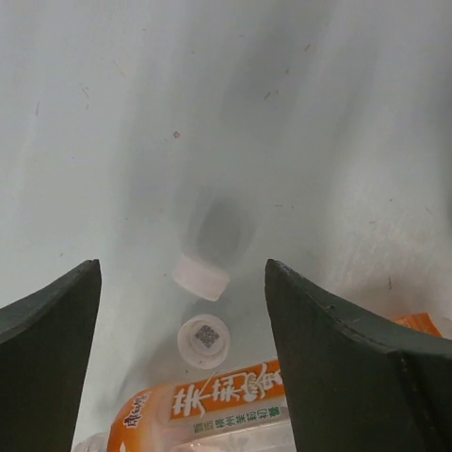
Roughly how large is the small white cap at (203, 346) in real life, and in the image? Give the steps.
True span ≈ 3.4 cm
Edges: (203, 314), (203, 368)
Span in pixels = 368 - 314 = 54 px
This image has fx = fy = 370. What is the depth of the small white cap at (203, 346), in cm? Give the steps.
Distance from the camera = focal length × true span / span in pixels = 370 × 3.4 / 54 = 23.3 cm
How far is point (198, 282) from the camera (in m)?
0.23
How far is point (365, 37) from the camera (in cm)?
18.6
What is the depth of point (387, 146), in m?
0.19
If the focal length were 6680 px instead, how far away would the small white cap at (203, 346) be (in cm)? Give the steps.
Distance from the camera = focal length × true span / span in pixels = 6680 × 3.4 / 54 = 420.6 cm
